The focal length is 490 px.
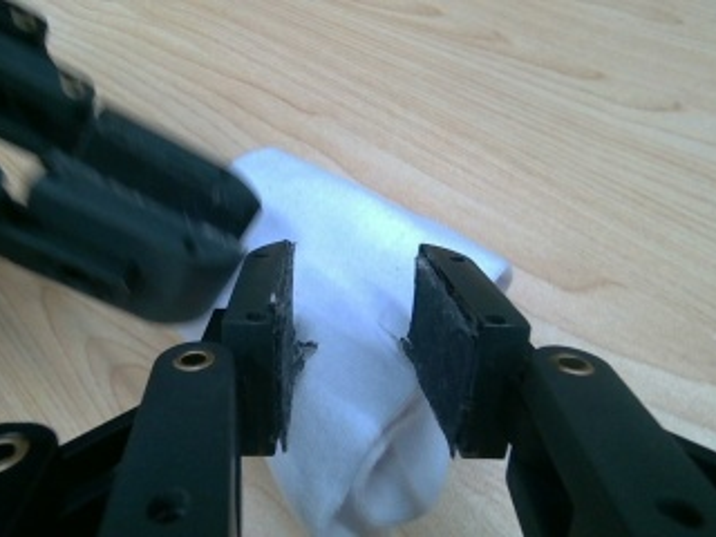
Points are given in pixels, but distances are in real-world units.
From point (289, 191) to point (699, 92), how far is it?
0.19 metres

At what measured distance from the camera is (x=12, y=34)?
0.362ft

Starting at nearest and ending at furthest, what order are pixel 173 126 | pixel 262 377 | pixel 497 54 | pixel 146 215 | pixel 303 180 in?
pixel 262 377 < pixel 146 215 < pixel 303 180 < pixel 173 126 < pixel 497 54

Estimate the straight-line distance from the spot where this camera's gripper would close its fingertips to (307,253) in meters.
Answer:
0.02

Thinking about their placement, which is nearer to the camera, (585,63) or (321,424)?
(321,424)

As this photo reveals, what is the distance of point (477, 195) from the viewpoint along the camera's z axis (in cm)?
18.9

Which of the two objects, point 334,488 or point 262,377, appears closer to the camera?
point 262,377

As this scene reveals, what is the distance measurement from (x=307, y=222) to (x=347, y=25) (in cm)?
16.7

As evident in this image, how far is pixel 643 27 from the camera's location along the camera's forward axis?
24.2 cm

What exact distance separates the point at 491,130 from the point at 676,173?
70 millimetres

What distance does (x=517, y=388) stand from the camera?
2.77 inches

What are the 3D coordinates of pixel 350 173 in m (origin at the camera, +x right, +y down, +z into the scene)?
(-0.004, -0.038, 0.195)

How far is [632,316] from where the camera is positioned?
0.16 m

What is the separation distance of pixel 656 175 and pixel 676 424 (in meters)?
0.10

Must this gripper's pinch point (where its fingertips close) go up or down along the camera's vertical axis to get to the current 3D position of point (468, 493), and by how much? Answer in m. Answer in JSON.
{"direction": "down", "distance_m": 0.055}

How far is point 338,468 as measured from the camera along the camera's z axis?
0.308ft

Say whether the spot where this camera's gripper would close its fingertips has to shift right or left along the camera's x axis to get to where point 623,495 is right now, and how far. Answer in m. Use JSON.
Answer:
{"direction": "right", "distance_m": 0.027}

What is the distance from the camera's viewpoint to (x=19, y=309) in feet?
0.54

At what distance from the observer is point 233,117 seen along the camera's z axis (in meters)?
0.21

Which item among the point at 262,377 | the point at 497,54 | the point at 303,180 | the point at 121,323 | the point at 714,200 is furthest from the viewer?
the point at 497,54

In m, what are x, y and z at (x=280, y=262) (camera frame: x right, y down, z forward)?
(-0.014, -0.001, 0.086)

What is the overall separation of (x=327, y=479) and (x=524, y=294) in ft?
0.33

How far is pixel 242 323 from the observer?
0.07 metres

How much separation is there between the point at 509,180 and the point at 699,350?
8.3 cm

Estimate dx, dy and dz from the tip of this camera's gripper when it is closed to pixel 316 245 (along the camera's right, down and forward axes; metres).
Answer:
(-0.009, -0.012, 0.006)

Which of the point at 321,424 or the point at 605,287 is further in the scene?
the point at 605,287

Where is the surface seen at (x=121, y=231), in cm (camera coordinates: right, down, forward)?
(-4.5, -0.7, 8.9)
